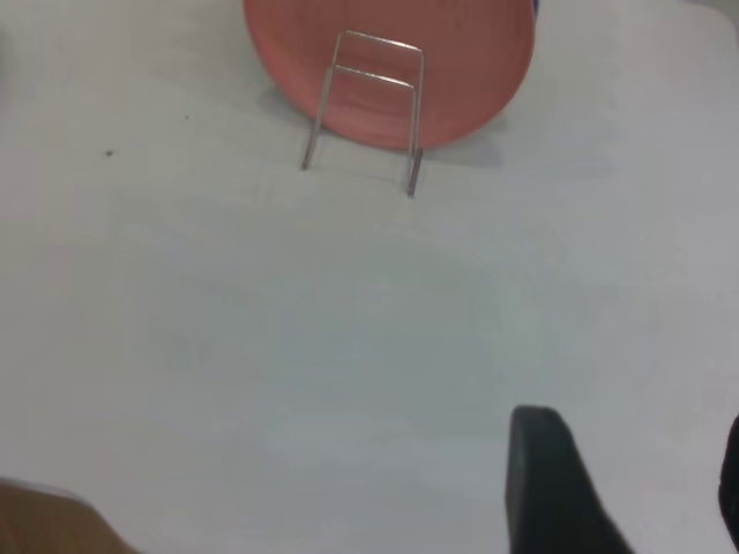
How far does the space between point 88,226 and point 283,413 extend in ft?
0.643

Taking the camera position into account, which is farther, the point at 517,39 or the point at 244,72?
the point at 244,72

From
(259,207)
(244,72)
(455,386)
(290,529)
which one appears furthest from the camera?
(244,72)

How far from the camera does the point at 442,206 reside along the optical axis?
541 mm

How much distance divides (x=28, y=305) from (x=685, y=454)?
43.6cm

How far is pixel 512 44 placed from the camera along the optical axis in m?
0.480

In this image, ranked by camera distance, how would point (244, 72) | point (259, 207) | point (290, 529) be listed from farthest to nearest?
point (244, 72), point (259, 207), point (290, 529)

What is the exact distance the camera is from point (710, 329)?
50.8 centimetres

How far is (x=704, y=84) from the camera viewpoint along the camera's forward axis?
0.643 m

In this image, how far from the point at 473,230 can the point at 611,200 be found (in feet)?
0.393

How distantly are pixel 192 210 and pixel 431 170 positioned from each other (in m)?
0.188

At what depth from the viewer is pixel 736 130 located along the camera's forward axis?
616 mm

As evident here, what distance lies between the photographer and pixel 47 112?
1.790ft

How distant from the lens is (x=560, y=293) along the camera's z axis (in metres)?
0.510

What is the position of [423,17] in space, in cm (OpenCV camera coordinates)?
(4.3, -19.2, 51.1)

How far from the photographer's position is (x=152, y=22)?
1.993 ft

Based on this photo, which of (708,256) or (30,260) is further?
(708,256)

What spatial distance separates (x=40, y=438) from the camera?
0.420 metres

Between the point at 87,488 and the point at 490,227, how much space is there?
0.327m

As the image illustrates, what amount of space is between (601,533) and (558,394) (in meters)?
0.398

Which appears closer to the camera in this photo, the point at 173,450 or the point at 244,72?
the point at 173,450

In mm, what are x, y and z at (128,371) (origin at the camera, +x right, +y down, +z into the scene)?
(-148, 56, 446)

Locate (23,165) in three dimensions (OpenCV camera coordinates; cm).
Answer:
(-24.8, -8.6, 51.8)
